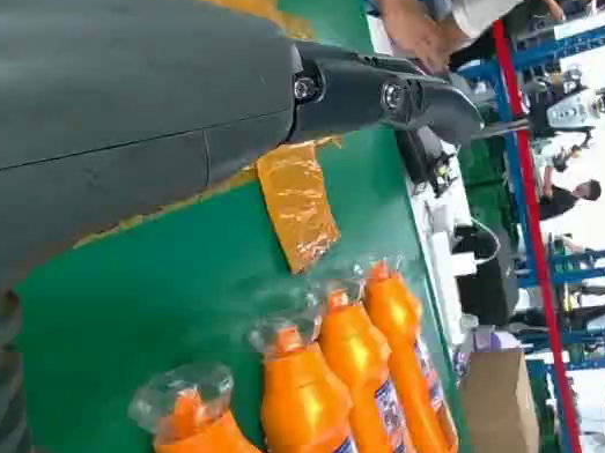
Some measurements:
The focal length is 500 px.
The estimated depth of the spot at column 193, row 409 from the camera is thirty-one centimetres.
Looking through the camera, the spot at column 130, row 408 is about thirty-one centimetres away.
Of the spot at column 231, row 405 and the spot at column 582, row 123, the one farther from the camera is the spot at column 582, row 123.
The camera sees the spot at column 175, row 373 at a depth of thirty-three centimetres.
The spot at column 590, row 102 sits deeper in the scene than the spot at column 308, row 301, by two hundred eighty-three centimetres.
